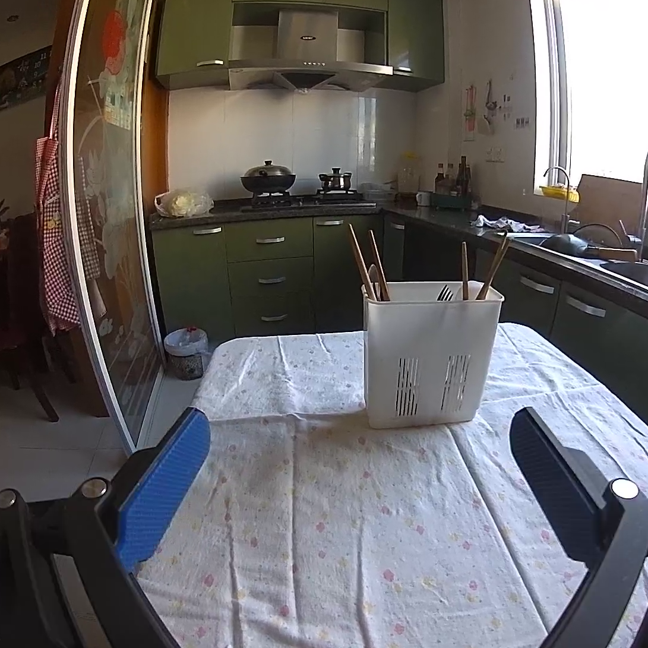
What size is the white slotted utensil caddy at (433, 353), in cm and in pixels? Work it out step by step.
True span ~ 16.5 cm
Endpoints: (432, 282), (435, 423)
Span in the image = sqrt((435 - 432)**2 + (423 - 282)**2) = 141 px
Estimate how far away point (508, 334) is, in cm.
65.4
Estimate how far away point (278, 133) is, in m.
2.186
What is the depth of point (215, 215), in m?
1.775
